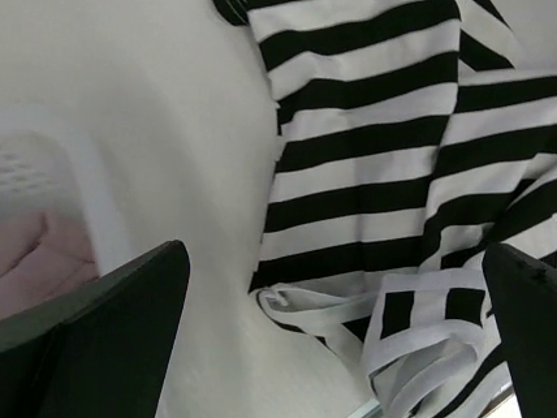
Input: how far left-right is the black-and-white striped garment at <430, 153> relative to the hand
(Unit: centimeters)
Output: Estimate: 5.2 centimeters right.
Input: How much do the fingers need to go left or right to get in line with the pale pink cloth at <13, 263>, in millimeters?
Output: Probably 179 millimeters left.
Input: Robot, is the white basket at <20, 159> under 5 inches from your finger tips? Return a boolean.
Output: False
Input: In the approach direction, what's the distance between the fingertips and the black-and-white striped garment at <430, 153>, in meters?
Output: Roughly 0.138 meters ahead of the tips.
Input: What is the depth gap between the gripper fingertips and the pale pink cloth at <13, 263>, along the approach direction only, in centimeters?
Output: 6.4 centimeters forward.
